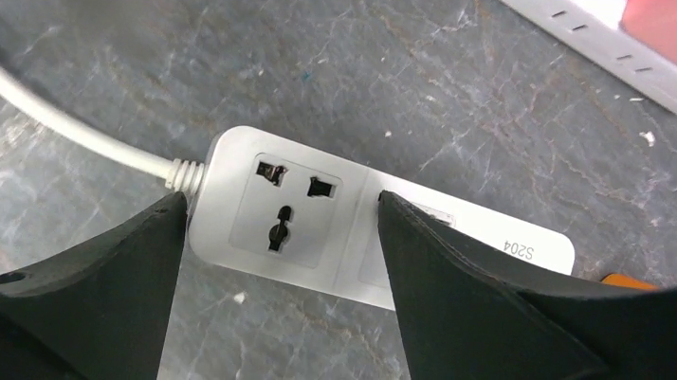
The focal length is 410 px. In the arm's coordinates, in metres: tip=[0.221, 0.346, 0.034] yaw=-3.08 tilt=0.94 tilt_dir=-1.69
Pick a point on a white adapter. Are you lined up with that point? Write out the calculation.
White adapter: pixel (283, 218)
Spot straight below the gripper: (282, 201)
Gap right in the image ≈ -0.001 m
Gap up in the image ≈ -0.006 m
Image right, in the arm's axes = (cos(yaw), sin(yaw)) = (cos(-3.08), sin(-3.08)) = (-0.998, -0.062)
Image up, in the arm's axes = (-sin(yaw), cos(yaw)) = (0.062, -0.998)
Move = gap right × image right + gap up × image up = -0.001 × (-0.998, -0.062) + (-0.006) × (0.062, -0.998) = (0.001, 0.006) m
Target = tip + move = (0.221, 0.346) + (0.001, 0.006) = (0.222, 0.352) m
Distance to move = √(0.001² + 0.006²) = 0.006 m
Lined up (within 0.02 m)? 0.006 < 0.02, so yes
